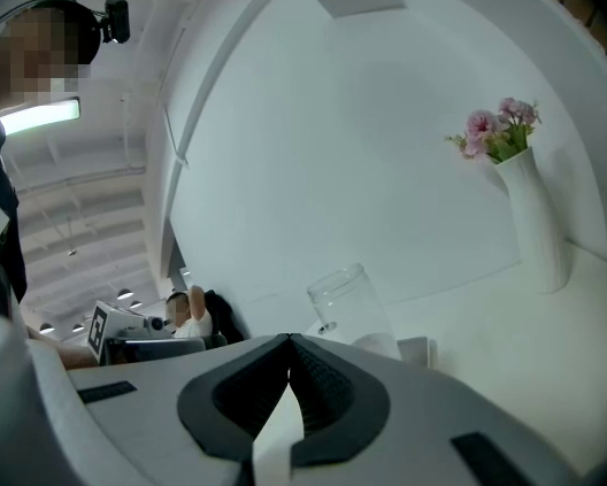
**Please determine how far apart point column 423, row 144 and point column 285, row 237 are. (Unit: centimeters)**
~54.2 centimeters

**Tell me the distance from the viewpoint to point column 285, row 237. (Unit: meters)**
~0.687 meters

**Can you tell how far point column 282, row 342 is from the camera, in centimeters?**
~9.4 centimeters

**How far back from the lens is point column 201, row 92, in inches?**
~28.8 inches

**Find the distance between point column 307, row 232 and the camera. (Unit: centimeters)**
~61.6 centimeters

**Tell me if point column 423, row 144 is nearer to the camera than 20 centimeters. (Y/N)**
N

